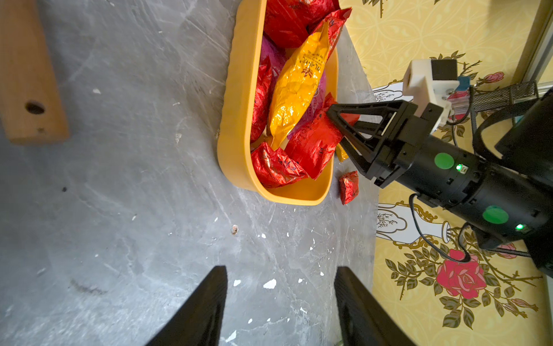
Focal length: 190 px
The lateral correction needed for the red tea bag seen at (349,186) is to the right.
Projected onto the approach axis, the distance from the fingertips to the red tea bag seen at (349,186) comes to 303 mm.
